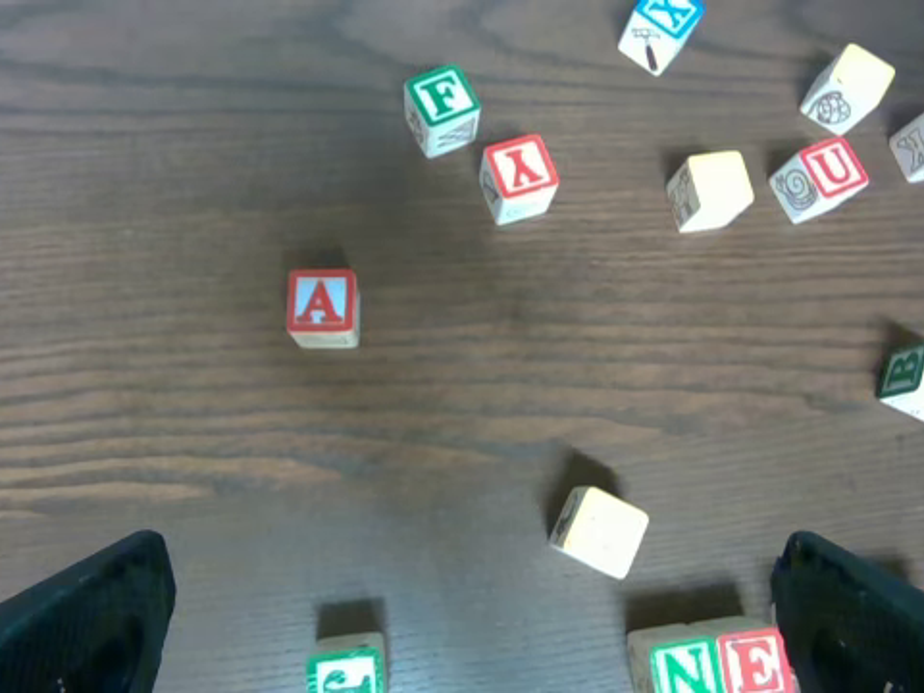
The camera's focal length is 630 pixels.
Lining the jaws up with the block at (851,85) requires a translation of 21.1 cm to the right and 5.1 cm up.
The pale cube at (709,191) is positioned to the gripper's right.
